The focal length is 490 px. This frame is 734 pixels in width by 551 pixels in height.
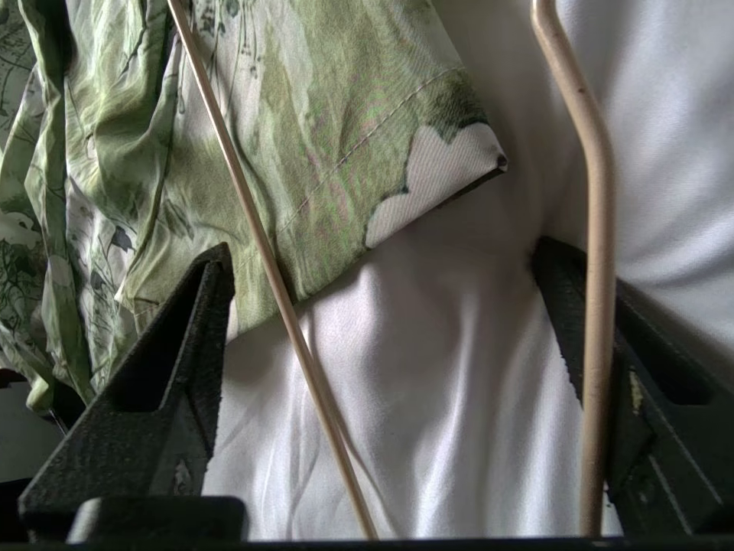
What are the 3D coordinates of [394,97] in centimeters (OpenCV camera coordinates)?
(0.5, -3.6, 10.1)

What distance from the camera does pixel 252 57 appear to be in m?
0.142

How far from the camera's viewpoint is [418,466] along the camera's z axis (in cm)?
11.4

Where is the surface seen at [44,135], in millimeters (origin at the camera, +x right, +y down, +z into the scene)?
(-204, -88, 299)

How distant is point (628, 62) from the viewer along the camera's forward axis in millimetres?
75

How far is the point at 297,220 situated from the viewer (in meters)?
0.136

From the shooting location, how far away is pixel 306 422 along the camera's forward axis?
0.492ft

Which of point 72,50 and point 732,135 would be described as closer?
point 732,135

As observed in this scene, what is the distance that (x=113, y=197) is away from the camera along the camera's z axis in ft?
0.730

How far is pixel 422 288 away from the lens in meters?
0.111

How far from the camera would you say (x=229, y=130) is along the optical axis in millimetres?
161

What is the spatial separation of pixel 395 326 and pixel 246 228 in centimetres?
7.2

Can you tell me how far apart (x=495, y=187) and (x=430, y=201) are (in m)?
0.013

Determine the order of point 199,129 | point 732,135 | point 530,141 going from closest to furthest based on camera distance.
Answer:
point 732,135
point 530,141
point 199,129

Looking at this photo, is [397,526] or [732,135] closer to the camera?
[732,135]

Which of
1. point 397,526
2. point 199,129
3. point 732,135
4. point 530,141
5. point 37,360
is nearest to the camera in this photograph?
point 732,135

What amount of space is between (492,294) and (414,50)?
5.1 centimetres

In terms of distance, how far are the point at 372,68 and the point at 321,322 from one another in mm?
67

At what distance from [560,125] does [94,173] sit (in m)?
0.223

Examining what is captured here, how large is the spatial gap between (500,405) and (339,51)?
0.086 m

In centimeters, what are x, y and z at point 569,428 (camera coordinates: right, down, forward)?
(3.9, 2.9, 9.5)

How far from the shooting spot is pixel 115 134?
0.200 metres

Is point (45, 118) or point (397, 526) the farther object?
point (45, 118)
